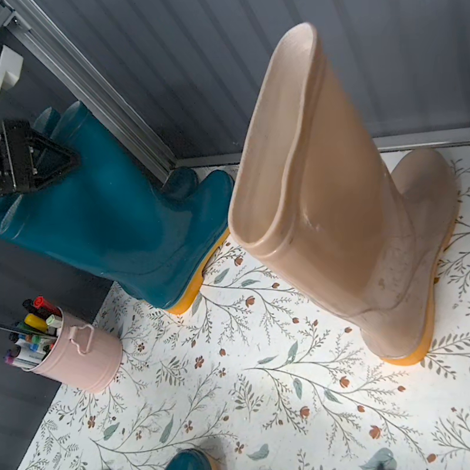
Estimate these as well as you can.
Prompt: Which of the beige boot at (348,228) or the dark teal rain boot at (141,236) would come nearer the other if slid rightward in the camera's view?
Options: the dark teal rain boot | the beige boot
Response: the dark teal rain boot

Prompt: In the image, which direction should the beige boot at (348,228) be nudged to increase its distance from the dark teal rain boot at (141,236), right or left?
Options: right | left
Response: right

